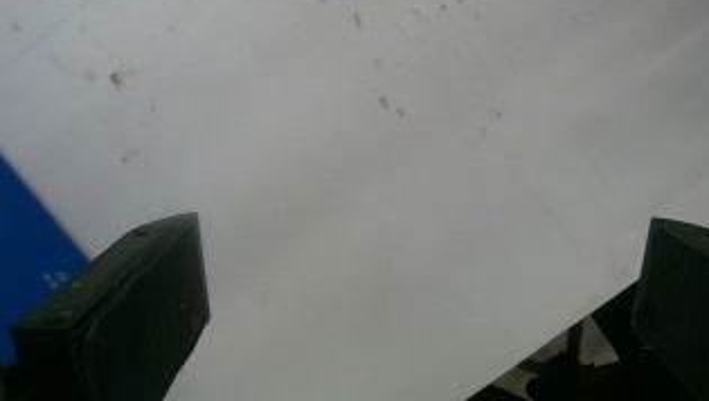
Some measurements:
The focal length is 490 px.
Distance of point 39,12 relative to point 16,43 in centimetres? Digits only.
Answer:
2
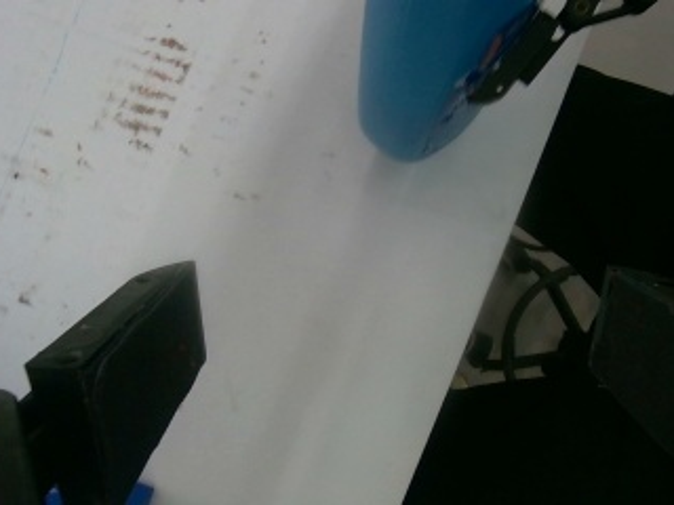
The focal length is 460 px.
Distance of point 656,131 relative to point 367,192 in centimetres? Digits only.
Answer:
30
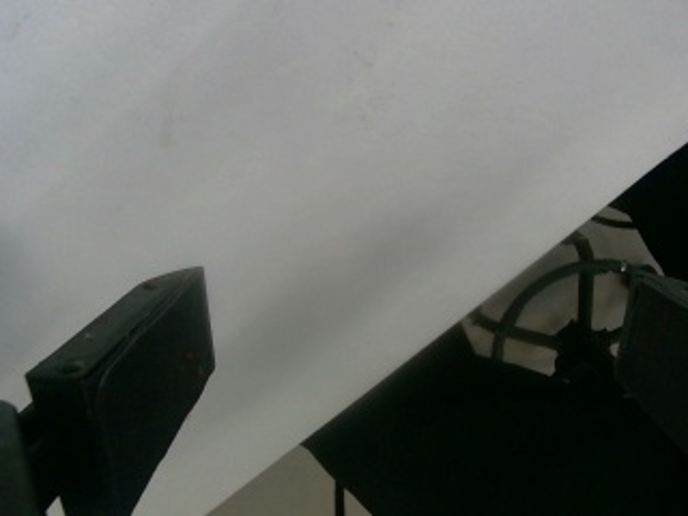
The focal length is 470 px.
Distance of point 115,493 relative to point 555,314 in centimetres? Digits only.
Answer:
78
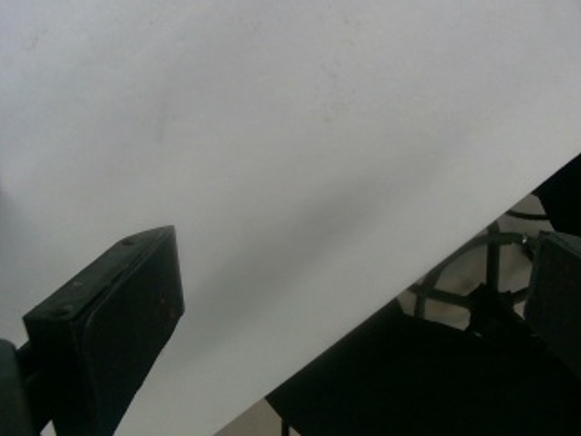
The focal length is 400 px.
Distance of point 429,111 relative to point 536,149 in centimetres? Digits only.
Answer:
5
